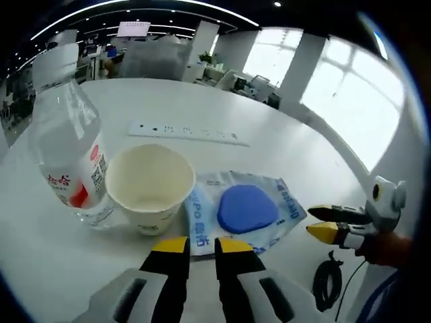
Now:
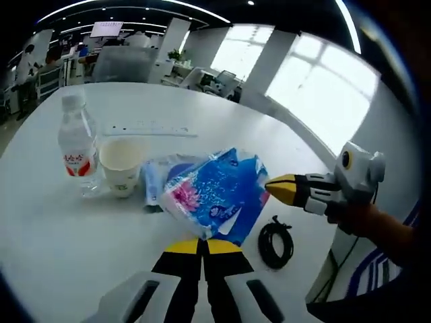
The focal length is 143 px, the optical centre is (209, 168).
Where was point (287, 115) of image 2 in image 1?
[323, 125]
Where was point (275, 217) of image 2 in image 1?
[331, 252]
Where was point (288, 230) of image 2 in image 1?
[340, 267]
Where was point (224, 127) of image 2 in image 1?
[275, 137]
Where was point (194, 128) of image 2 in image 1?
[244, 136]
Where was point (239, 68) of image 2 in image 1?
[272, 73]
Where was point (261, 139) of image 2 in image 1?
[312, 153]
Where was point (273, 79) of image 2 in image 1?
[307, 85]
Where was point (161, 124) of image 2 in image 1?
[203, 128]
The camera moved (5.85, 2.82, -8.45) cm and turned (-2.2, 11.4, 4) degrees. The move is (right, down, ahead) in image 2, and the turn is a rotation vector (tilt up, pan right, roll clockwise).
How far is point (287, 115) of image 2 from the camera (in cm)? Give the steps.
In image 1: (323, 125)
Lens distortion: too large to triangulate
Depth ≈ 193.5 cm
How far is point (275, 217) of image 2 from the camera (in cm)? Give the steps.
In image 1: (331, 252)
Lens distortion: too large to triangulate
Depth ≈ 29.8 cm
